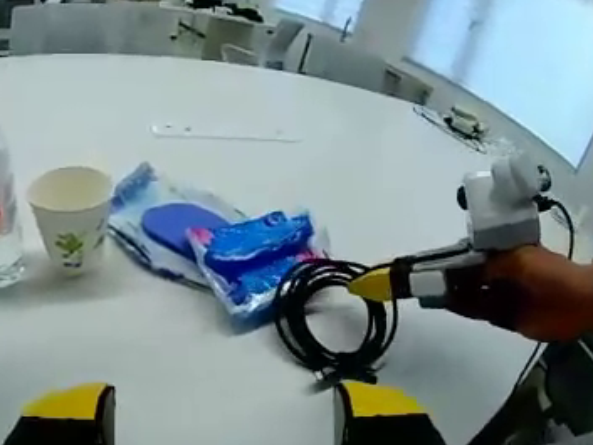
point 367,160/point 241,41 closer to camera	Point 367,160.
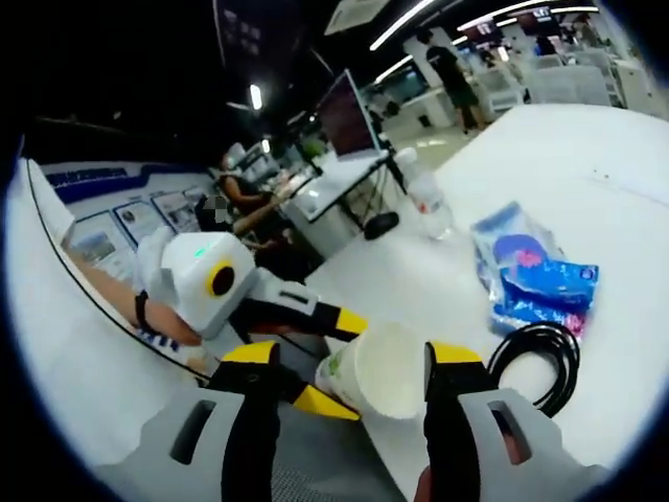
point 527,325/point 512,139 closer to camera	Point 527,325.
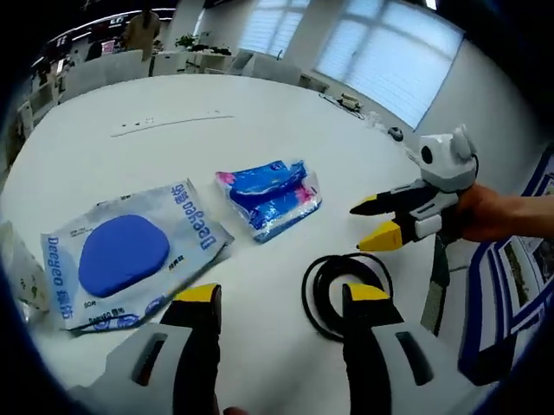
point 155,267/point 175,243 closer to camera	Point 155,267.
